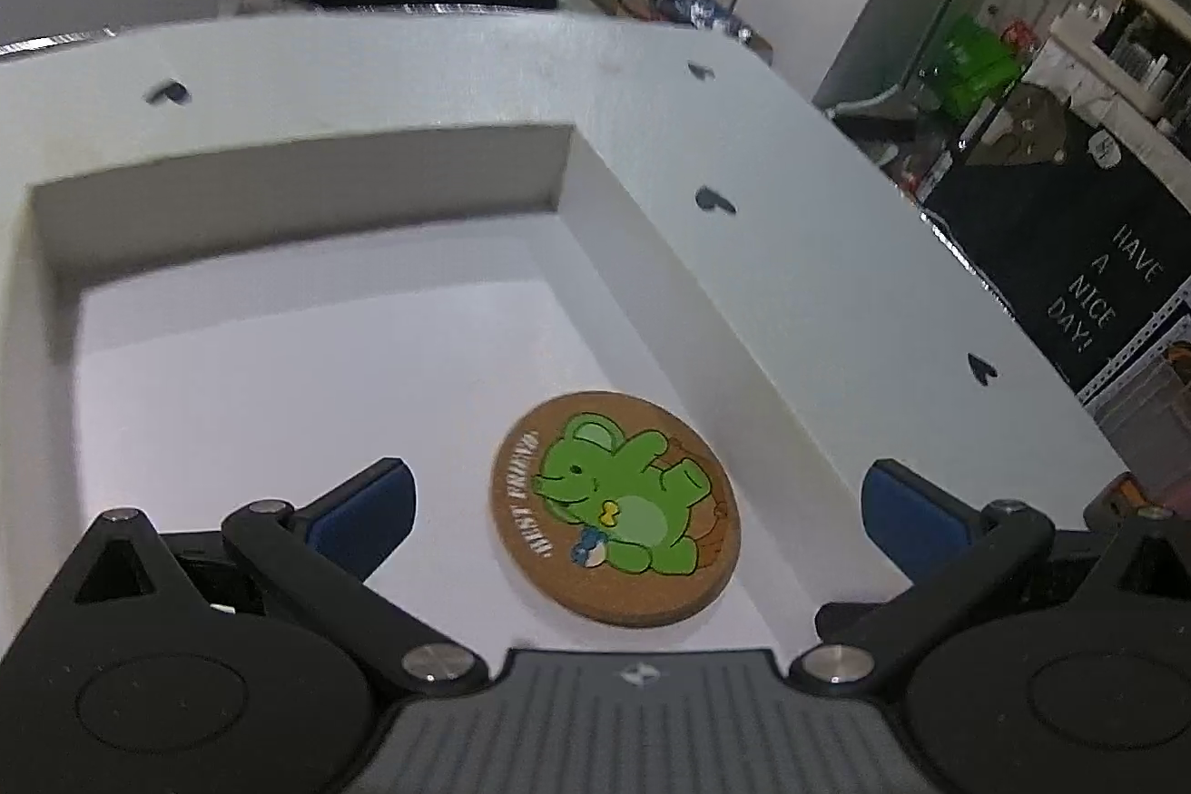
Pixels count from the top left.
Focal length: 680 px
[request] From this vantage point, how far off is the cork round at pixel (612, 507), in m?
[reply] 0.241m.
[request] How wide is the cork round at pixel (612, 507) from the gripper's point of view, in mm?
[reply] 98mm.
